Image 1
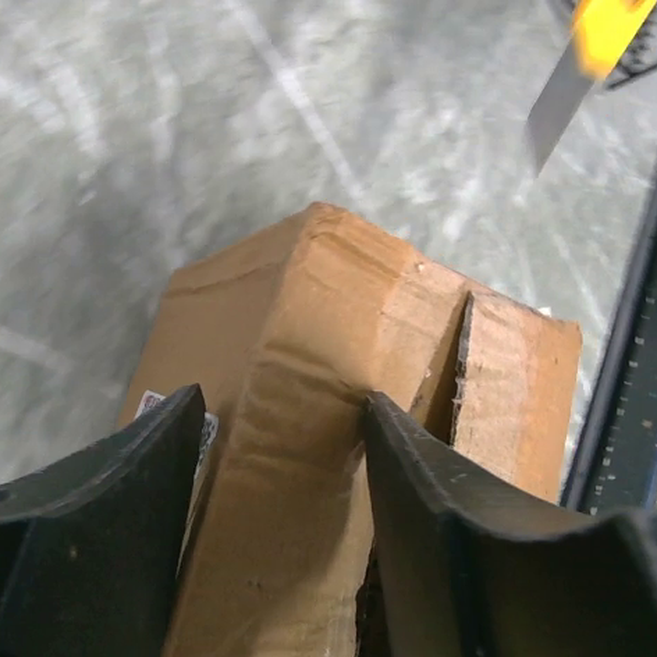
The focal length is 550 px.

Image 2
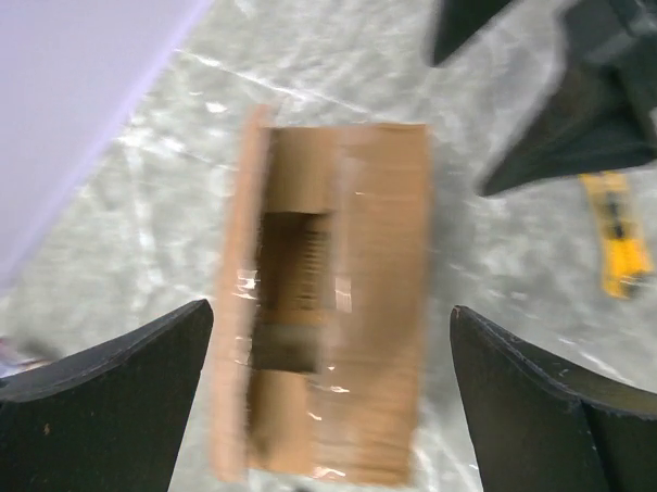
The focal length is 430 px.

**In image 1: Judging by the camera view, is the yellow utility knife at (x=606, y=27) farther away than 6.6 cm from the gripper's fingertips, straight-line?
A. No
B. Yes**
B

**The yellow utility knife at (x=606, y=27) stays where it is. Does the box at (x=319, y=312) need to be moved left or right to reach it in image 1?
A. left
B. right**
B

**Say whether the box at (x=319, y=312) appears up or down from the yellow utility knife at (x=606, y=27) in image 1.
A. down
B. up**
A

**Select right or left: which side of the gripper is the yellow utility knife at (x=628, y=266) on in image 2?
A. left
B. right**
B

